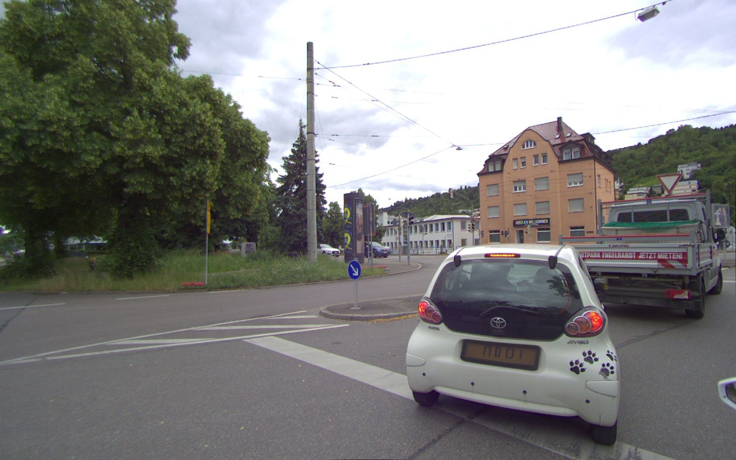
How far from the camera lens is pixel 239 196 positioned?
19.3m

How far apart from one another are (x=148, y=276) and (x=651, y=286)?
16.6 metres

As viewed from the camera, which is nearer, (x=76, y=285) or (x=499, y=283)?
(x=499, y=283)

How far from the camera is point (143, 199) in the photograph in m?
17.3

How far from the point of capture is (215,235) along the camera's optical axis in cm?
3467

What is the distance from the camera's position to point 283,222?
31906mm

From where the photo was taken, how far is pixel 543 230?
5138 centimetres

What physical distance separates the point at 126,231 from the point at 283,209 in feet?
53.5

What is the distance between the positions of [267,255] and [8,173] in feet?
50.0

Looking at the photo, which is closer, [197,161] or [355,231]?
[197,161]

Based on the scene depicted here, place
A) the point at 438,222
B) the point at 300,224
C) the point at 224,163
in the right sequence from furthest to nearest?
the point at 438,222, the point at 300,224, the point at 224,163

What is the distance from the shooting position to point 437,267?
3392mm

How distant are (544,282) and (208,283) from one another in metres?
14.4

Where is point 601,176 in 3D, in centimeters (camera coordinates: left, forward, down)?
(-3218, 5266, -750)

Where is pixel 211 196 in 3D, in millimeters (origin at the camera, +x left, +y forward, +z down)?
(7935, 18799, -1757)

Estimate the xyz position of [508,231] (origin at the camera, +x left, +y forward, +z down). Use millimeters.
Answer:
(-19735, 54324, -225)

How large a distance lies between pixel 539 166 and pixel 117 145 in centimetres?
4998

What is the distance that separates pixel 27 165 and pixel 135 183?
4.90 m

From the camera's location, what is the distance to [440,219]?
7507 centimetres

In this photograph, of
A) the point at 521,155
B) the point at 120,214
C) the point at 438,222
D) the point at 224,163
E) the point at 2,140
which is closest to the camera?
the point at 2,140

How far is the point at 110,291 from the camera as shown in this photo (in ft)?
45.7

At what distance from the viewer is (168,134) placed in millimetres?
15183

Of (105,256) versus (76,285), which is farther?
(105,256)
